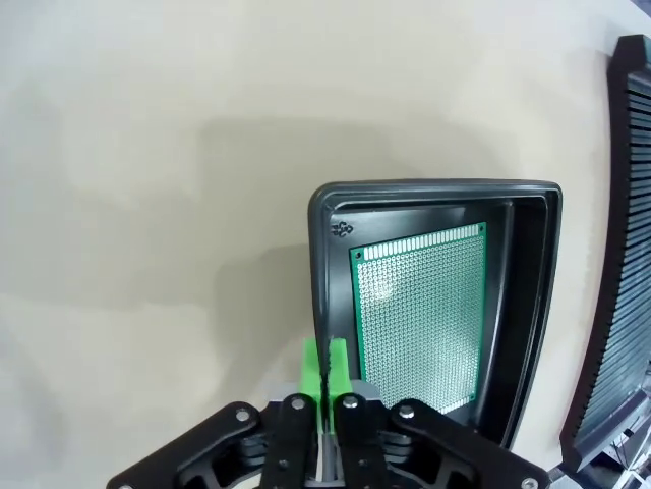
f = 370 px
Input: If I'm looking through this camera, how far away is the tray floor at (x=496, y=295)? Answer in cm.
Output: 18.3 cm or so.
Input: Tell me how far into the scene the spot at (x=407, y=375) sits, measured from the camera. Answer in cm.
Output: It's 17.6 cm away.
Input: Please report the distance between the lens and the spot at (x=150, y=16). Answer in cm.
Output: The camera is 13.4 cm from the spot at (x=150, y=16).
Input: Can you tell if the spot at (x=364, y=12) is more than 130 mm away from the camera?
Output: yes
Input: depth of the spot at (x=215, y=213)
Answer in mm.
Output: Maybe 169 mm.
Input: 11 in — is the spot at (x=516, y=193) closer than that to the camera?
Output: yes
